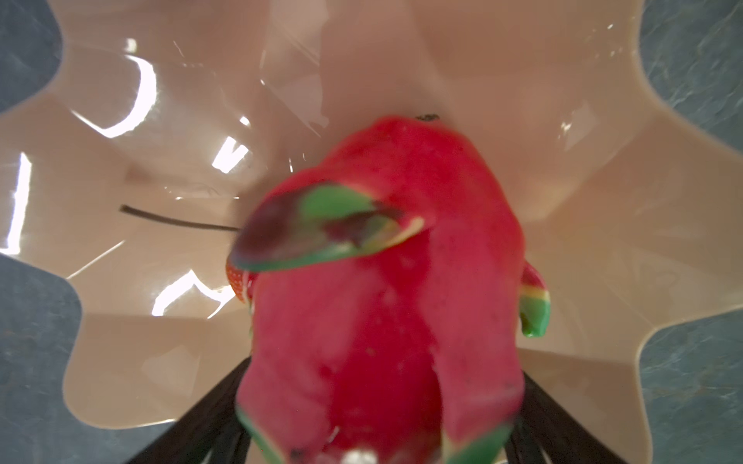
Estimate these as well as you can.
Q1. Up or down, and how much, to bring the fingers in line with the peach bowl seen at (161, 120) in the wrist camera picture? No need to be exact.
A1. 0.08 m up

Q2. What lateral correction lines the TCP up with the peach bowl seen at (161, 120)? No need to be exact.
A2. 0.08 m left

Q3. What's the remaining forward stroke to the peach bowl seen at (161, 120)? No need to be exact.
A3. Approximately 0.05 m

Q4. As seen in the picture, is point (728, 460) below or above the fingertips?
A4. Below

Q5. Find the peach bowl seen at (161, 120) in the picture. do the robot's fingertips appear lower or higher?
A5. Lower

